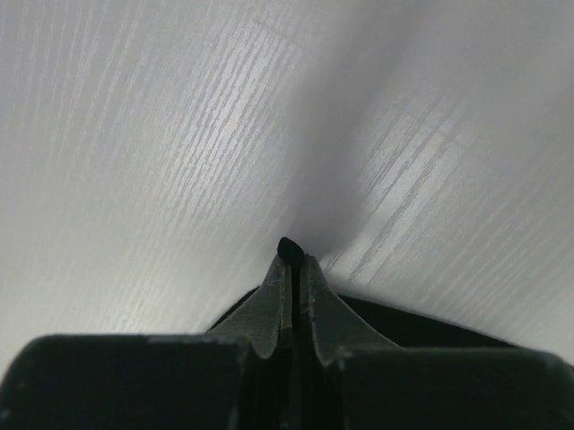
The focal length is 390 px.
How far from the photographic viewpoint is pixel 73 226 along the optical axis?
15.3 centimetres

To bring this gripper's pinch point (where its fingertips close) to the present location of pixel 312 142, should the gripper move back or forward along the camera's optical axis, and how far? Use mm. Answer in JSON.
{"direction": "back", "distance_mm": 20}

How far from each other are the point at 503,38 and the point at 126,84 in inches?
4.57

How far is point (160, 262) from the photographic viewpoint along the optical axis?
6.17 inches

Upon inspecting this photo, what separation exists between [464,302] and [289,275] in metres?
0.079

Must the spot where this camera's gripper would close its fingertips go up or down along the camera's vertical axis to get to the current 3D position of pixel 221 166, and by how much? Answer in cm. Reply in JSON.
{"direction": "up", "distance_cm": 3.6}

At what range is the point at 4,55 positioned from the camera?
4.96 inches

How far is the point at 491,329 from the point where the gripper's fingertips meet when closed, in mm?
86

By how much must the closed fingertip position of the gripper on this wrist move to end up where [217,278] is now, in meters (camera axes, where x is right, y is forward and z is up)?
(-0.032, 0.008, -0.007)

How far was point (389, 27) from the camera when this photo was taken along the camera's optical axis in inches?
4.37

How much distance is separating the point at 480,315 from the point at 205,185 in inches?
4.73

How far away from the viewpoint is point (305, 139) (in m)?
0.129

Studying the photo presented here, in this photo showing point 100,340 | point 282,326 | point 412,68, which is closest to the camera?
point 100,340

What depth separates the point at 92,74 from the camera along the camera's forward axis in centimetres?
12.6

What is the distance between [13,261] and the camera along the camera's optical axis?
0.537 ft

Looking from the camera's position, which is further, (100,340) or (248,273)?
(248,273)

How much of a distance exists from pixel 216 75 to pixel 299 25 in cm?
3.0

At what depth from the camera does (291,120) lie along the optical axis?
4.96 inches

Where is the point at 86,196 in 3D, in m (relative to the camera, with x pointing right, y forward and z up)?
(-0.075, 0.146, 0.007)

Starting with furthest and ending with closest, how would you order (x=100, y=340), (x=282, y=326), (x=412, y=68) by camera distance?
(x=412, y=68) > (x=282, y=326) > (x=100, y=340)

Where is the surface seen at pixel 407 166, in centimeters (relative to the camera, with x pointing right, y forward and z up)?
(4.1, 12.9, 1.6)

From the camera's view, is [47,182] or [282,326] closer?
[282,326]

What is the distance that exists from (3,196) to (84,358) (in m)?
0.148

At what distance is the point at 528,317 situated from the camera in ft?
0.499

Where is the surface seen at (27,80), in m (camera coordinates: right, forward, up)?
(-0.085, 0.129, 0.044)

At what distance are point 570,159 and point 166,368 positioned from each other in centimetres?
14.0

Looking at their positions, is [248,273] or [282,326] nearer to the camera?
[282,326]
